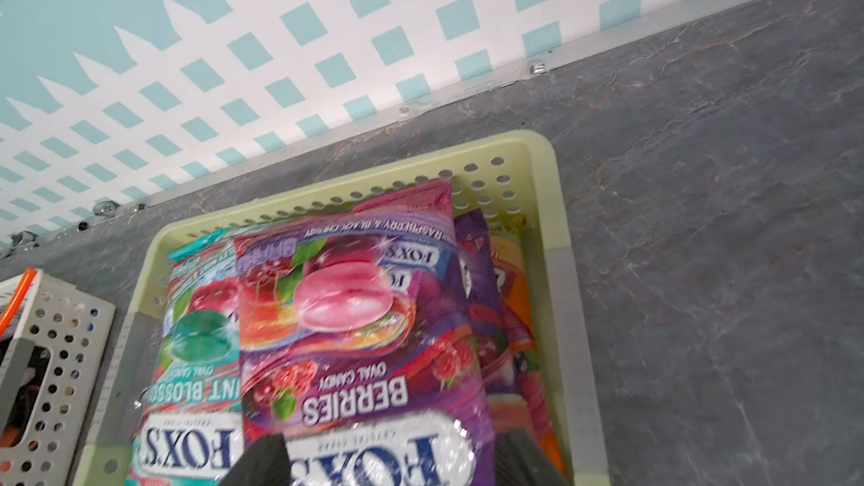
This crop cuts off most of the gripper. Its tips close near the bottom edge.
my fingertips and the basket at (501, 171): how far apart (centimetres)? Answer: About 17.4 centimeters.
